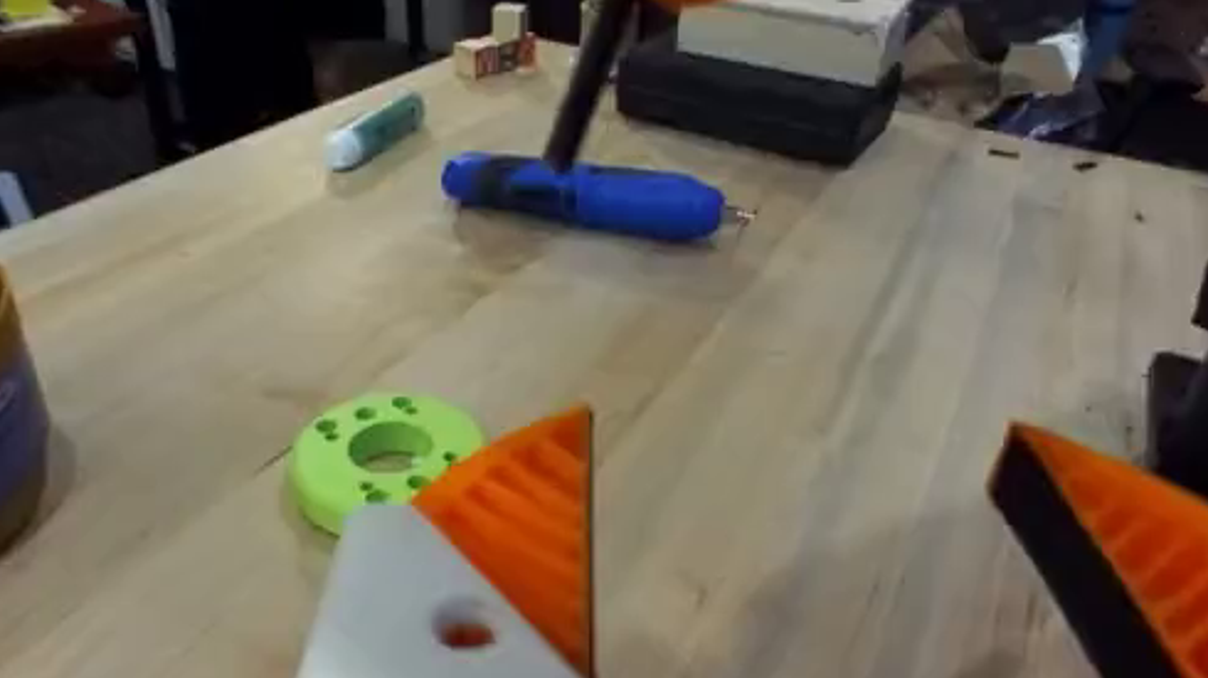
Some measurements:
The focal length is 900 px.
Q1. Width across the screwdriver seen at (652, 203), please. Roughly is fine.
A1. 43 mm

Q2. The screwdriver seen at (652, 203) length? Roughly is fine.
A2. 233 mm

Q3. how far away is the screwdriver seen at (652, 203) from the camera in this shot
Roughly is fine.
A3. 617 mm

